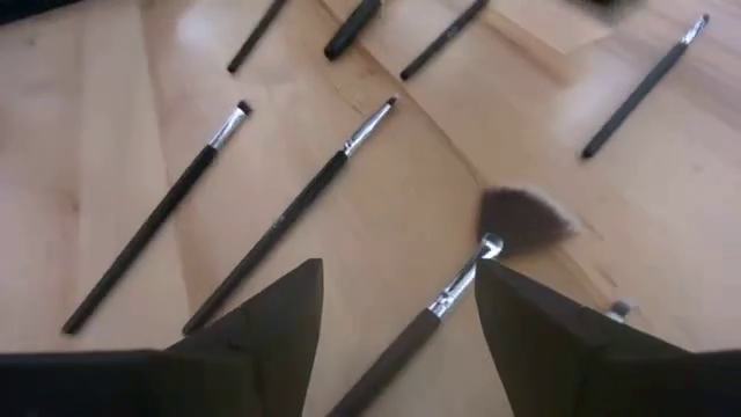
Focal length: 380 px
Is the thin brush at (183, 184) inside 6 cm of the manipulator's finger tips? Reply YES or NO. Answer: NO
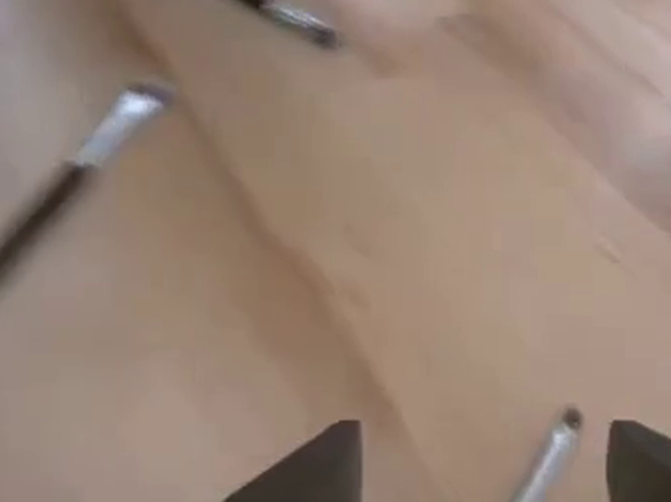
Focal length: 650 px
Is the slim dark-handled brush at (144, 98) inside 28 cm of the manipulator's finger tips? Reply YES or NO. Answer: YES
